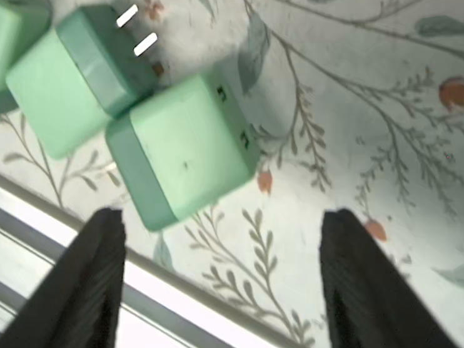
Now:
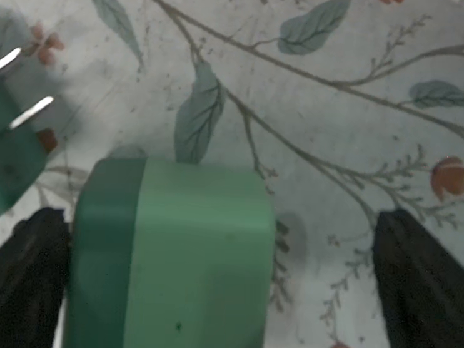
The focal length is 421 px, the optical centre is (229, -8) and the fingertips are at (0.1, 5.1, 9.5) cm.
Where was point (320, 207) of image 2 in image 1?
[348, 115]
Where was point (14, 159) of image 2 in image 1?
[136, 71]
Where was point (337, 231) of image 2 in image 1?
[363, 133]
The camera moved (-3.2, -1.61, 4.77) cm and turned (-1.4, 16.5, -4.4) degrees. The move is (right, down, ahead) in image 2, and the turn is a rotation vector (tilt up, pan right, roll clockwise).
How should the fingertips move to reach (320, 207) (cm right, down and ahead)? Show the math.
Match in image 1: (348, 115)
Lens distortion: small
With the camera's turn undone = (348, 115) rotated by (1.4, -16.5, 4.4) degrees = (215, 104)
Disparity in x = 215 − 320 = -105 px
Pixels from centre = 215 − 229 = -14 px
Depth = (focal length × move right − pixels from centre × move ahead) ÷ disparity = (421 × (-3.2) − (-14) × 4.77) ÷ (-105) = (-1347.2 − (-66.78)) ÷ (-105) = -1280.42 ÷ (-105) = 12.2 cm
Right of the camera ≈ 2.6 cm
Down from the camera ≈ 5.8 cm
Offset = (right, down, depth) − fingertips = (2.6, 5.8, 12.2) − (0.1, 5.1, 9.5) = (2.5, 0.7, 2.7) cm
Between the fingers? no
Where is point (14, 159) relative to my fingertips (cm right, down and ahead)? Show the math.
Match in image 1: (136, 71)
Lens distortion: small
With the camera's turn undone = (136, 71) rotated by (1.4, -16.5, 4.4) degrees = (-9, 56)
Disparity in y = 56 − 159 = -103 px
Pixels from centre = 56 − (-8) = 64 px
Depth = (focal length × move down − pixels from centre × move ahead) ÷ disparity = (421 × (-1.61) − 64 × 4.77) ÷ (-103) = (-677.81 − 305.28) ÷ (-103) = -983.09 ÷ (-103) = 9.5 cm
Right of the camera ≈ -4.9 cm
Down from the camera ≈ 3.5 cm
Offset = (right, down, depth) − fingertips = (-4.9, 3.5, 9.5) − (0.1, 5.1, 9.5) = (-5.0, -1.6, 0.0) cm
Between the fingers? maybe
